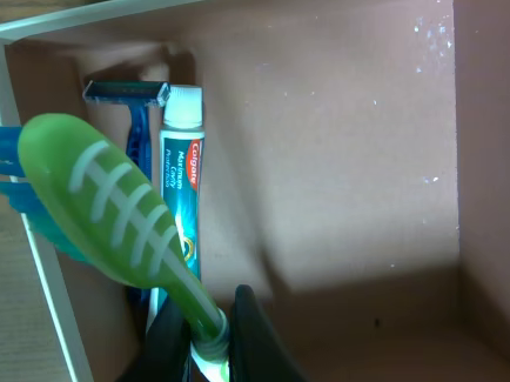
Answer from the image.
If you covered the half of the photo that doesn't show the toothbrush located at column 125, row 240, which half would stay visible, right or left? left
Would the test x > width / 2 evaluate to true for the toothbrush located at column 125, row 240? no
